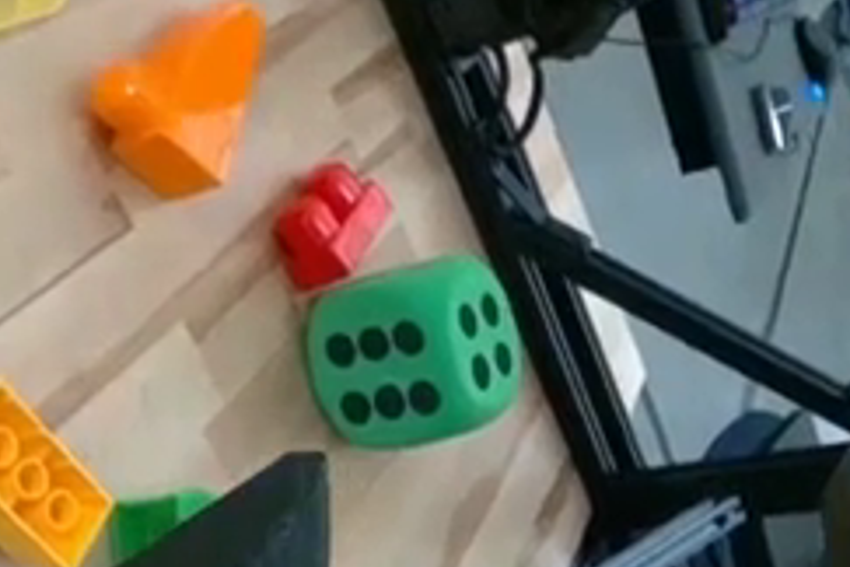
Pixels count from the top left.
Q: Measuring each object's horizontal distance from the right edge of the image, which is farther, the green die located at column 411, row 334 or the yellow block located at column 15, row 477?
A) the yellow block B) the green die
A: A
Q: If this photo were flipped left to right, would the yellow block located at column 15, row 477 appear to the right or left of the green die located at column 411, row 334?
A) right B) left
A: A
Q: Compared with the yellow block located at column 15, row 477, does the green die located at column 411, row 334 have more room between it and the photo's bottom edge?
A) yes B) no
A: A
